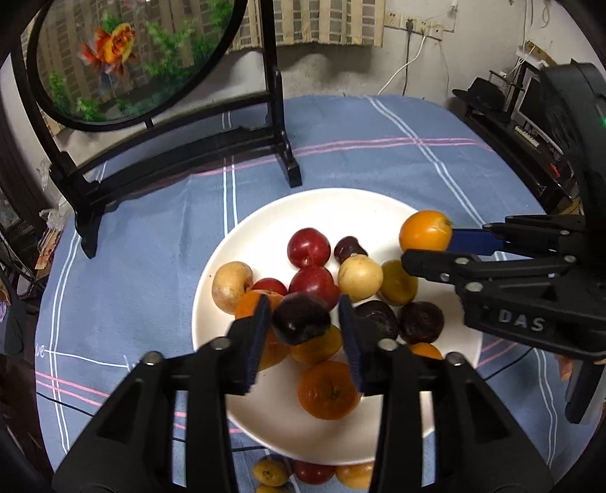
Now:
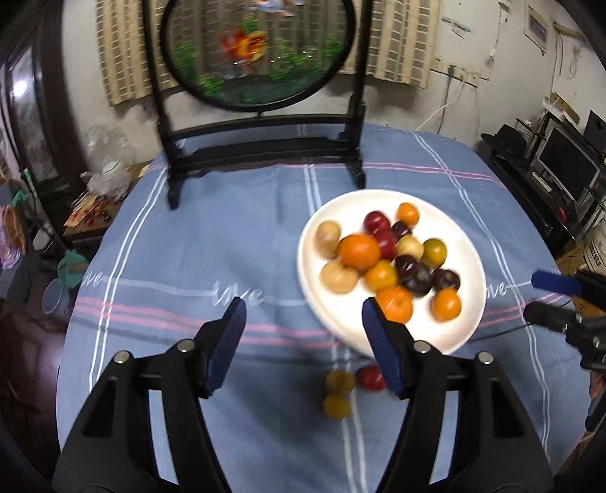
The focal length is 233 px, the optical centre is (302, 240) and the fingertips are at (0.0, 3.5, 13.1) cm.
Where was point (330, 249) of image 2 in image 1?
[232, 306]
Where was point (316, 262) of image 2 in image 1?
[218, 322]
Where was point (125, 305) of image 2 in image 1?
[66, 380]
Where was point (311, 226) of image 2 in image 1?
[210, 270]
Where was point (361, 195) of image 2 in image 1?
[286, 204]
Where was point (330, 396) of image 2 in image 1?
[262, 487]
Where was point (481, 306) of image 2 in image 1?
[476, 344]
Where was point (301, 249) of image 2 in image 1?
[195, 311]
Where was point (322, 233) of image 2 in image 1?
[217, 287]
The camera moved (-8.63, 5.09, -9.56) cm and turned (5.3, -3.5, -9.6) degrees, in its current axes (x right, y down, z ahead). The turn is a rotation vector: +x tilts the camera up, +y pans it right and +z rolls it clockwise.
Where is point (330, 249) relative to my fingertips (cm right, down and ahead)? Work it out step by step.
Match in image 1: (232, 306)
Lens distortion: small
Corrected for the turn = (232, 306) rotated by (-5.3, 3.5, 9.6) degrees = (234, 317)
Shift in x = 234 - 330 = -96 px
Pixels from centre = 234 - 302 = -68 px
Depth = (focal length * move right - pixels from centre * move ahead) / shift = (233 * (-8.63) - (-68) * (-9.56)) / (-96) = (-2010.79 - 650.08) / (-96) = -2660.87 / (-96) = 27.7 cm
Right of the camera = (x - centre x) * depth / focal length = (330 - 302) * 27.7 / 233 = 3.3 cm
Down from the camera = (y - centre y) * depth / focal length = (249 - 240) * 27.7 / 233 = 1.1 cm
Offset = (right, down, depth) - fingertips = (3.3, 1.1, 27.7) - (0.0, 3.5, 13.1) = (3.3, -2.4, 14.6) cm
Would the fingertips close on that exact spot? no
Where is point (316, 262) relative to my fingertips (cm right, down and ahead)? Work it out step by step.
Match in image 1: (218, 322)
Lens distortion: small
Corrected for the turn = (218, 322) rotated by (-5.3, 3.5, 9.6) degrees = (217, 330)
Shift in x = 217 - 316 = -99 px
Pixels from centre = 217 - 302 = -85 px
Depth = (focal length * move right - pixels from centre * move ahead) / shift = (233 * (-8.63) - (-85) * (-9.56)) / (-99) = (-2010.79 - 812.6) / (-99) = -2823.39 / (-99) = 28.5 cm
Right of the camera ~ 1.6 cm
Down from the camera ~ 2.8 cm
Offset = (right, down, depth) - fingertips = (1.6, 2.8, 28.5) - (0.0, 3.5, 13.1) = (1.6, -0.7, 15.4) cm
Would the fingertips close on that exact spot? no
